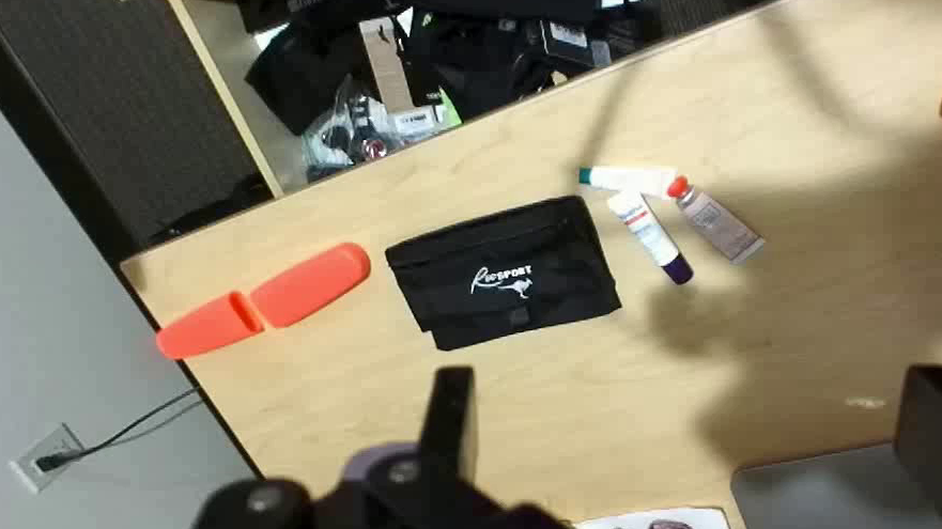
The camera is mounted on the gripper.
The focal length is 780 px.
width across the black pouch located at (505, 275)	3.9 inches.
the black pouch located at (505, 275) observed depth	24.3 inches.
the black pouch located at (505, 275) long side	6.5 inches.
